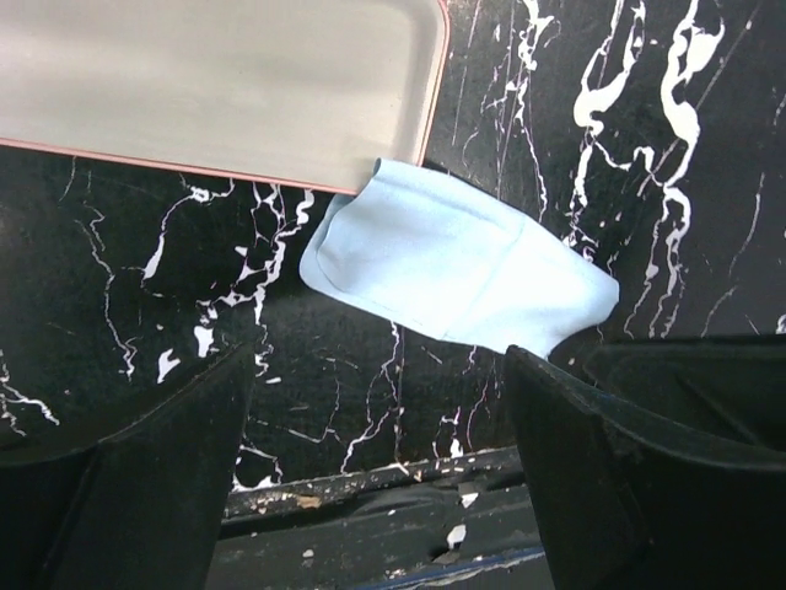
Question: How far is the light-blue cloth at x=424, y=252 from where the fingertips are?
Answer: 68 millimetres

